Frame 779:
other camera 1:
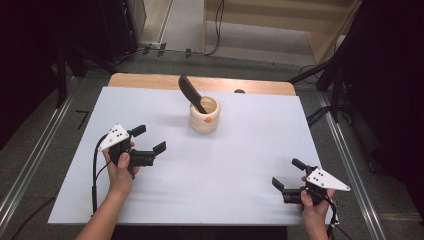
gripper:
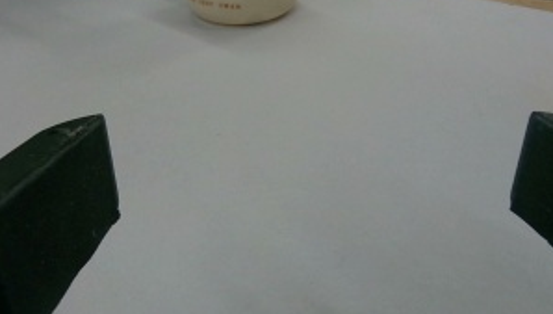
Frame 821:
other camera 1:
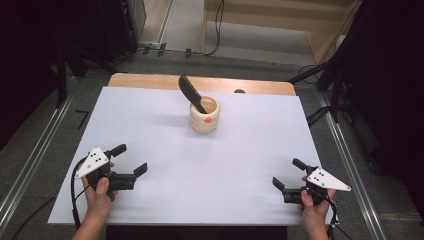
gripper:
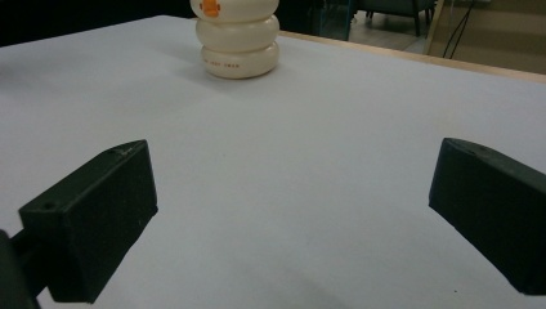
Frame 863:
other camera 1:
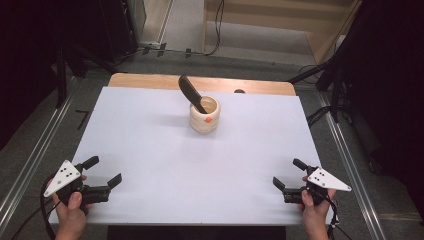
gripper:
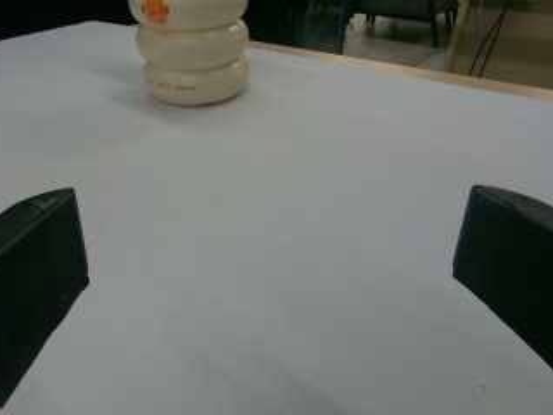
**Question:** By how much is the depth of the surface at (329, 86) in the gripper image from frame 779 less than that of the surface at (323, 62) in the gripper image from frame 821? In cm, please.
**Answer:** 12.7cm

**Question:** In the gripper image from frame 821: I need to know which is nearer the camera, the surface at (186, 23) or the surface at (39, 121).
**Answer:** the surface at (39, 121)

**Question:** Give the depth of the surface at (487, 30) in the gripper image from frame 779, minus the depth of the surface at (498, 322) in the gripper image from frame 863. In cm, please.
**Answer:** 15.6cm

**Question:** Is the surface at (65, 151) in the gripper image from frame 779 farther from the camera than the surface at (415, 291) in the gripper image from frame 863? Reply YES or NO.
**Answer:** NO

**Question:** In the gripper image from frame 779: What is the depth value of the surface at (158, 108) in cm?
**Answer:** 24.8cm

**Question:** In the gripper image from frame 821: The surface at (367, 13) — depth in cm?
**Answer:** 375.0cm

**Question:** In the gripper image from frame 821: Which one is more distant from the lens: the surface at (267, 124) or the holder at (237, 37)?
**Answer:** the holder at (237, 37)

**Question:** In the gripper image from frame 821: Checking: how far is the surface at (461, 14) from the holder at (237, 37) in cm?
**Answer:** 136.0cm

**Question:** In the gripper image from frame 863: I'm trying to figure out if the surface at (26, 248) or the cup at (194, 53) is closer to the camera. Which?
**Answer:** the surface at (26, 248)

